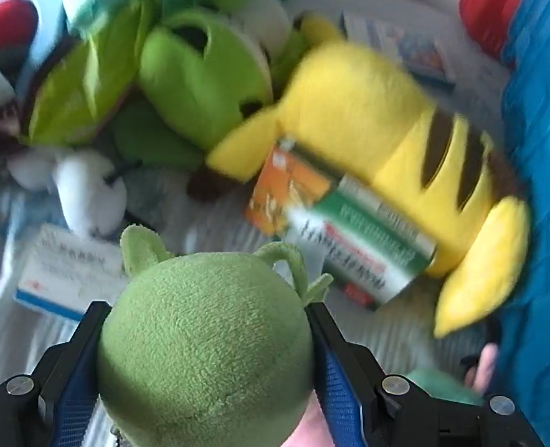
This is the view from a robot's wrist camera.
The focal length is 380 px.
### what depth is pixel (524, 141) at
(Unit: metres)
0.318 metres

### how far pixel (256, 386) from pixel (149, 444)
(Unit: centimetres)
3.3 centimetres

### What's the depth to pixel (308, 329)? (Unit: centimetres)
10.4 centimetres

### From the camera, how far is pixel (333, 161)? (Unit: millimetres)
287 millimetres

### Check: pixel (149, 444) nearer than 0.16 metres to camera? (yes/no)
Yes

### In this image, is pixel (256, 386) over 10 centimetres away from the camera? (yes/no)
No

